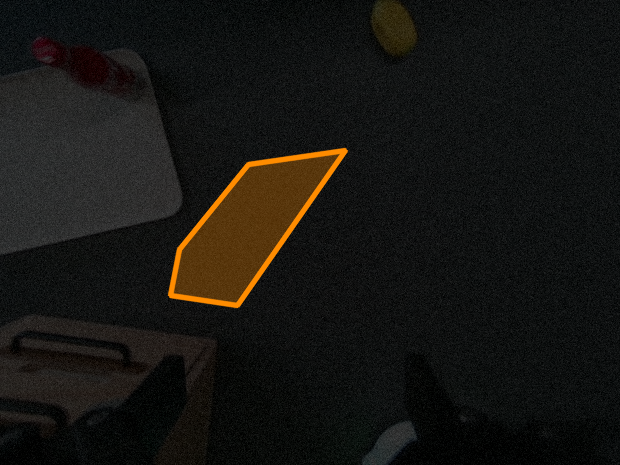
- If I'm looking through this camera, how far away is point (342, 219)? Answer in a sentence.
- The range from the camera to point (342, 219) is 24.8 inches.
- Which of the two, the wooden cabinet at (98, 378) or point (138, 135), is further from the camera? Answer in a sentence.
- Given the wooden cabinet at (98, 378) and point (138, 135), the farther one from the lens is point (138, 135).
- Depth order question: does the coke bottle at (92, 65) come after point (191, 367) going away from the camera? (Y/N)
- N
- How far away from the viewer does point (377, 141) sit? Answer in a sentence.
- The estimated depth of point (377, 141) from the camera is 24.0 inches.
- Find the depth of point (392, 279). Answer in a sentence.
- In this image, the depth of point (392, 279) is roughly 25.7 inches.
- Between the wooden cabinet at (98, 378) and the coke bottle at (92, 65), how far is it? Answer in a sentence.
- distance from the coke bottle at (92, 65) to the wooden cabinet at (98, 378) is roughly 16.0 inches
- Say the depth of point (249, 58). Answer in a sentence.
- From the lens, point (249, 58) is about 22.9 inches away.
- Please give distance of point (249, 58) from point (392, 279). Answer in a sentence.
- Measured point to point, point (249, 58) and point (392, 279) are 17.0 inches apart.
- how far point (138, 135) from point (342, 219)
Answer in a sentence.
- A string stretched from point (138, 135) to point (342, 219) would measure 14.1 inches.
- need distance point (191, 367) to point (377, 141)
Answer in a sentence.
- distance from point (191, 367) to point (377, 141) is roughly 18.3 inches
